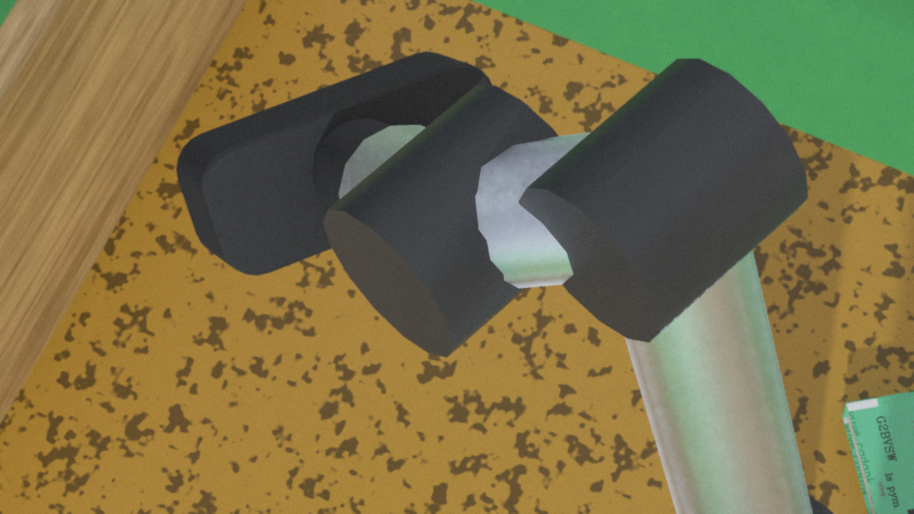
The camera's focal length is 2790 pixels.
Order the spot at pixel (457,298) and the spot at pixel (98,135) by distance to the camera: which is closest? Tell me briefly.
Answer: It's the spot at pixel (457,298).
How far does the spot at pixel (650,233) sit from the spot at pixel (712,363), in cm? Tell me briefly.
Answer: Approximately 9.0 centimeters.
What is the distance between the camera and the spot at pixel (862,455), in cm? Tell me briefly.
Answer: I'd estimate 142.7 centimeters.
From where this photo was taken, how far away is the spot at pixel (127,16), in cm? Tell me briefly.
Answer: Depth: 139.2 centimeters.
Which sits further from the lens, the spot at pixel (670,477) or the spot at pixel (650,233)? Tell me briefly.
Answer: The spot at pixel (670,477) is deeper.
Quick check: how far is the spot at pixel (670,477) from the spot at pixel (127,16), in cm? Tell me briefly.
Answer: 42.6 centimeters or so.
